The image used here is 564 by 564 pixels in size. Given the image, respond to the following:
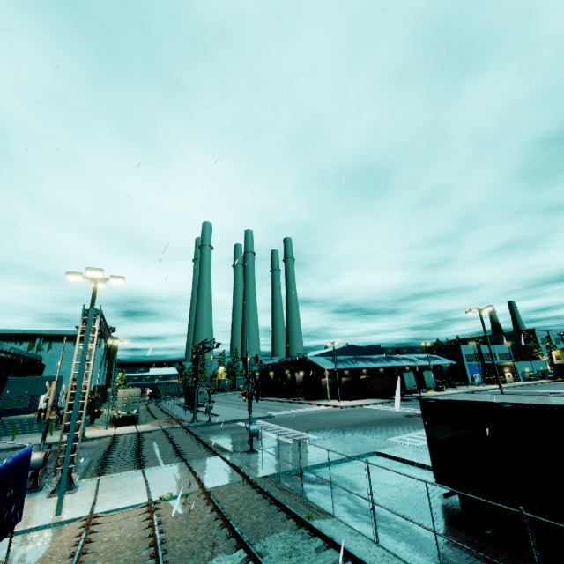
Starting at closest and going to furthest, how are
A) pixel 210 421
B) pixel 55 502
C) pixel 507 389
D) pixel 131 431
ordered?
pixel 55 502 < pixel 131 431 < pixel 210 421 < pixel 507 389

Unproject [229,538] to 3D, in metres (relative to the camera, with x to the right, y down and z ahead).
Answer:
(-1.61, 7.85, 8.65)

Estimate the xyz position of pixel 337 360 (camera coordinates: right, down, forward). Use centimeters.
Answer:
(1120, 1578, 5644)

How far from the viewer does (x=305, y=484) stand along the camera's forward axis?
43.1 ft

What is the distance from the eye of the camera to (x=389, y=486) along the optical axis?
13.1 m

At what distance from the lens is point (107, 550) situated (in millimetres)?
8477

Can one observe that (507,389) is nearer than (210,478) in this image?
No

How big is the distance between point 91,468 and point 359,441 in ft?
58.1

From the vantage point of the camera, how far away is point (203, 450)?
2027 centimetres

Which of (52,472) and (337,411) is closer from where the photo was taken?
(52,472)

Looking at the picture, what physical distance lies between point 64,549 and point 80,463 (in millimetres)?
13265

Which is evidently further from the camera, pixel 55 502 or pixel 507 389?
pixel 507 389

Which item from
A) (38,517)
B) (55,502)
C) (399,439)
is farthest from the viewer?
(399,439)

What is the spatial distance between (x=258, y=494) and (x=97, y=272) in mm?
12153

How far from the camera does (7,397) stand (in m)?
38.8

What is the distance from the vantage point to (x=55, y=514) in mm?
10914

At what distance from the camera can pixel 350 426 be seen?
26.9 m

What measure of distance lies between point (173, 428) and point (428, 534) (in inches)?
1108

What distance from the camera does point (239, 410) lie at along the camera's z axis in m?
43.8

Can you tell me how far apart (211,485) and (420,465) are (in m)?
10.6

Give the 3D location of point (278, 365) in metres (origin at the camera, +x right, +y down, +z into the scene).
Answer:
(-0.95, 19.92, 67.44)

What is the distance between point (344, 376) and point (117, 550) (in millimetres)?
54750

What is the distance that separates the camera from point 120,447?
75.9 feet
